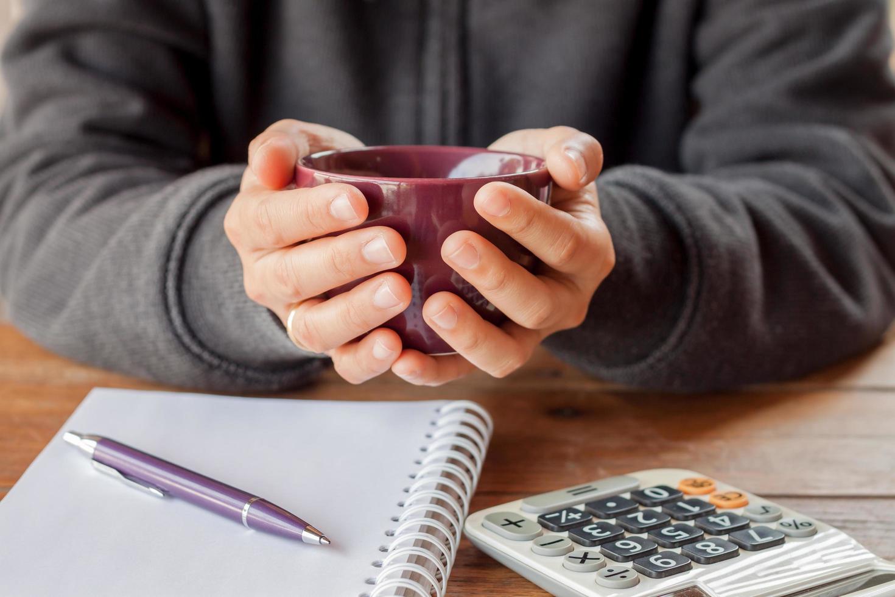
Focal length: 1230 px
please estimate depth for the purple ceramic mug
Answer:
20.8 inches.
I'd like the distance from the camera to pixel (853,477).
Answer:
24.4 inches.
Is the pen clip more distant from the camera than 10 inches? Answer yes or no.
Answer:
Yes.
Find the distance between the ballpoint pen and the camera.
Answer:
21.3 inches.
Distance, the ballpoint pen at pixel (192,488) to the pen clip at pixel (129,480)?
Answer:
1.4 inches.
